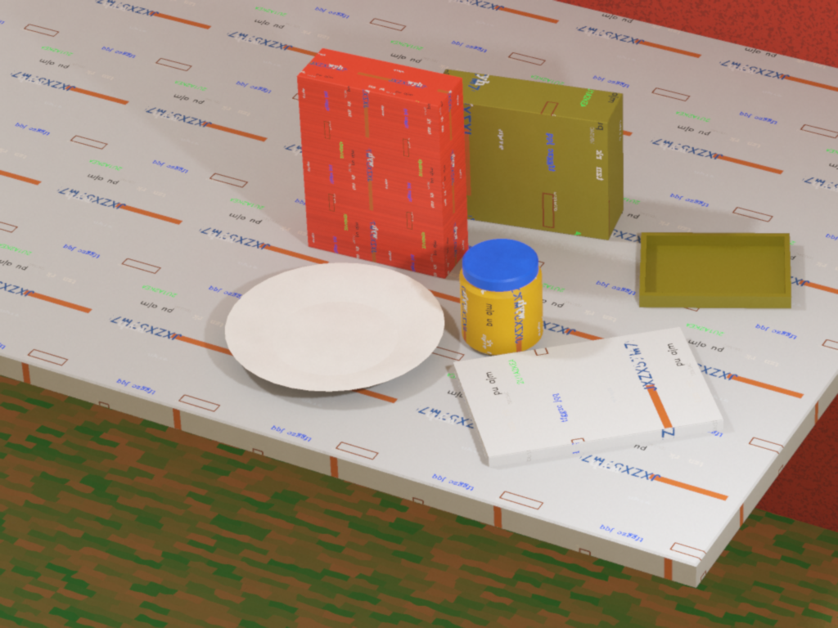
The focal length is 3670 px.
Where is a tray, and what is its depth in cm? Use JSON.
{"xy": [715, 270], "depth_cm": 389.1}
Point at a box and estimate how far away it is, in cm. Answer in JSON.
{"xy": [384, 162], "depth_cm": 384.8}
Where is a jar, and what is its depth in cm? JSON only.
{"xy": [501, 297], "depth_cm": 373.6}
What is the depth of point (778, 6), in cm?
421.1
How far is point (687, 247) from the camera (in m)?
3.928
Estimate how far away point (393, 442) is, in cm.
367.2
